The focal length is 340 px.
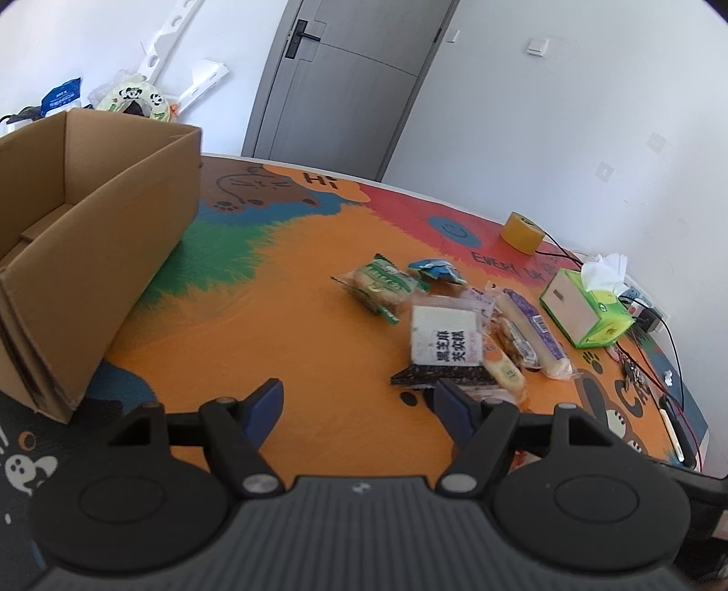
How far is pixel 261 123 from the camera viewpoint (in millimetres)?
1578

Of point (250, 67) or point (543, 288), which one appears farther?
point (250, 67)

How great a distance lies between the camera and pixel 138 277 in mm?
167

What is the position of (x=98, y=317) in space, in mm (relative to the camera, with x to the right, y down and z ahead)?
(-126, 6, 127)

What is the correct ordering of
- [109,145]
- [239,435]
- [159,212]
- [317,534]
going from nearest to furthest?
[317,534]
[239,435]
[159,212]
[109,145]

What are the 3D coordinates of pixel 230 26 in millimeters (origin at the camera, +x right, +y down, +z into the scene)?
(-641, -1373, 1152)

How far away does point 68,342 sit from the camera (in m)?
0.105

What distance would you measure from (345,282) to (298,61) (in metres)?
1.702

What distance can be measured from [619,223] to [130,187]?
99.6 cm

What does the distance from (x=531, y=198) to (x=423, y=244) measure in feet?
2.629

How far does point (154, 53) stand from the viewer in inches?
41.03

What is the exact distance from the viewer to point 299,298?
25.9 cm

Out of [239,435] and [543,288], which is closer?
[239,435]

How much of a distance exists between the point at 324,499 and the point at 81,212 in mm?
137

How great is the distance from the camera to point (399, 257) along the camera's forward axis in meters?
0.370

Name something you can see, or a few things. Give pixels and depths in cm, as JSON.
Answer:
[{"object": "open cardboard box", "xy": [91, 237], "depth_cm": 11.1}]

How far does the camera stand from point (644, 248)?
2.057ft

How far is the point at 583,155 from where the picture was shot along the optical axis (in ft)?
2.574
